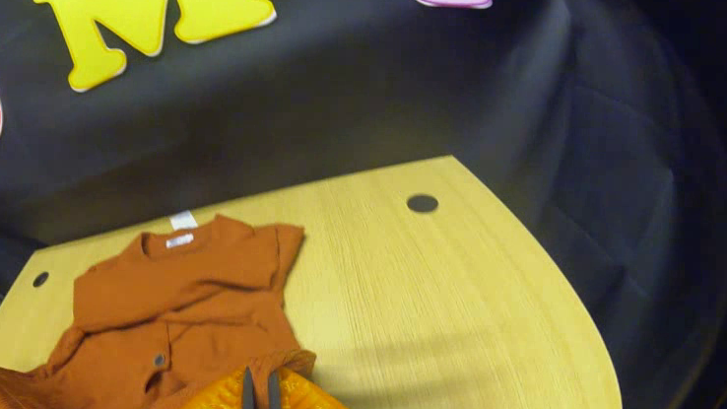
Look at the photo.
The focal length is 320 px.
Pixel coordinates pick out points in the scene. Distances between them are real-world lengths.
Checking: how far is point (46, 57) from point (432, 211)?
~73.7 cm.
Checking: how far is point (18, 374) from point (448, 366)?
~60.0 cm.
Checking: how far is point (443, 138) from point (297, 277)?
~44.3 cm.
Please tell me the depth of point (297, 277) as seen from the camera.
~42.9 cm.
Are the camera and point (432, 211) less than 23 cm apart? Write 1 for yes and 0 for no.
0
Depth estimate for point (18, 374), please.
~16.9 cm.
